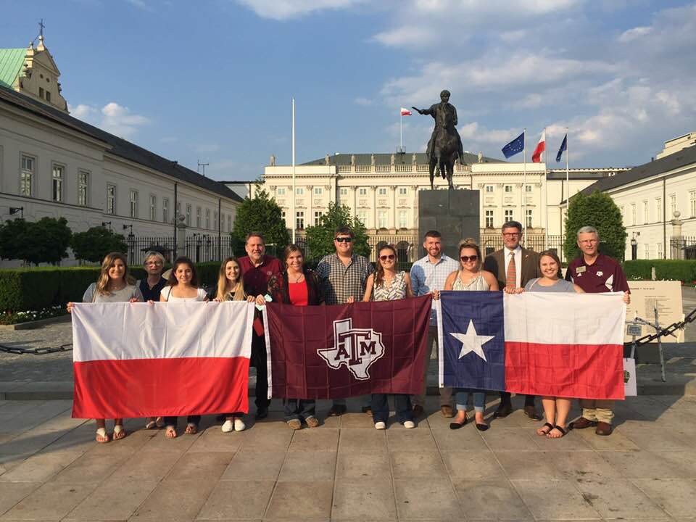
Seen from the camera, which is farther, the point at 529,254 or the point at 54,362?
the point at 54,362

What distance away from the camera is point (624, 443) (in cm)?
475

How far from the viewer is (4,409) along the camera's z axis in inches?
237

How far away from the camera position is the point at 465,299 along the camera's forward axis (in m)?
5.38

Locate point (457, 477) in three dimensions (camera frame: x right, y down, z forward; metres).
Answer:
(0.83, 1.63, 4.02)

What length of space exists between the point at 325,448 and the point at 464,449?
3.94 feet

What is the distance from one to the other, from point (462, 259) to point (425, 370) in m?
1.19

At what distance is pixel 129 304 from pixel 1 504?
2.03 meters

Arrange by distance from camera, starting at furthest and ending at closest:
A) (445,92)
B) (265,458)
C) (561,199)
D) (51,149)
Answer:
1. (561,199)
2. (51,149)
3. (445,92)
4. (265,458)

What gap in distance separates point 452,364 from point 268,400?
1.99m

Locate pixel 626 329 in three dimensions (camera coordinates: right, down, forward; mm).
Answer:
(3490, 860, 6688)

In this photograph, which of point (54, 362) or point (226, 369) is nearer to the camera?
point (226, 369)

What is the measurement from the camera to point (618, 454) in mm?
4473

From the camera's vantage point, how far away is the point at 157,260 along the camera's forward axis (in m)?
5.64

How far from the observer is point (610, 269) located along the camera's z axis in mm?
5434

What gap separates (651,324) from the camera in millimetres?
6535

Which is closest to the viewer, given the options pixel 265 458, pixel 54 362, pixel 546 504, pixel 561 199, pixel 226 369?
pixel 546 504

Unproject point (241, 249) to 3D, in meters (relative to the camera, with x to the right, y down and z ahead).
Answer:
(-8.04, -0.84, 40.03)

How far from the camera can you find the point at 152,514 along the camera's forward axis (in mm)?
3477

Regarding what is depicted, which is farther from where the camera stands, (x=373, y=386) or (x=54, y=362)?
(x=54, y=362)

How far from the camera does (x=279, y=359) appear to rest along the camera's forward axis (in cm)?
533

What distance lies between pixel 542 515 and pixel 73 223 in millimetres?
37582

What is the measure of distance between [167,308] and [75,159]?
117 ft
